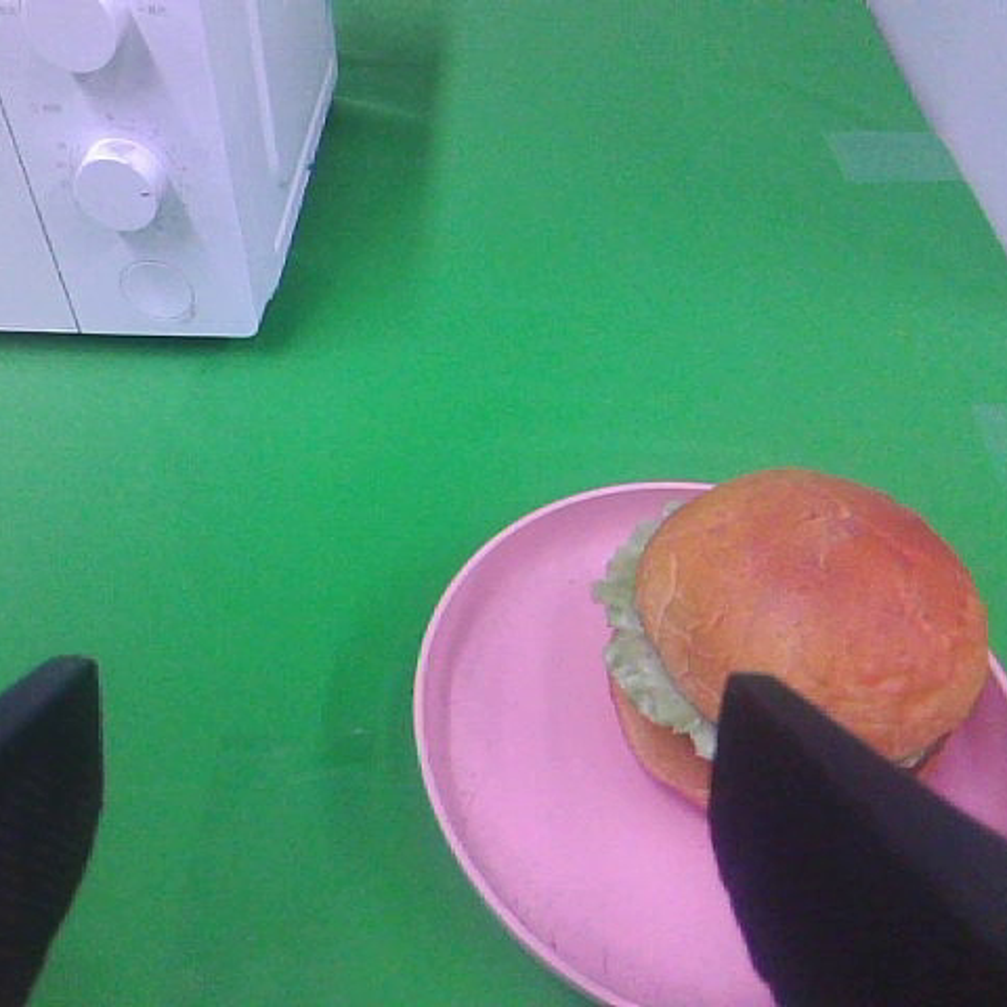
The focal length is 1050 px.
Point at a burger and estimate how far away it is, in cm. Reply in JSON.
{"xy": [806, 609], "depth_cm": 30.4}
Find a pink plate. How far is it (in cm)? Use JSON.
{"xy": [523, 712], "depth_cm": 39.0}
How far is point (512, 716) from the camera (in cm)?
38.9
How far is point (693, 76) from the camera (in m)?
0.71
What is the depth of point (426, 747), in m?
0.36
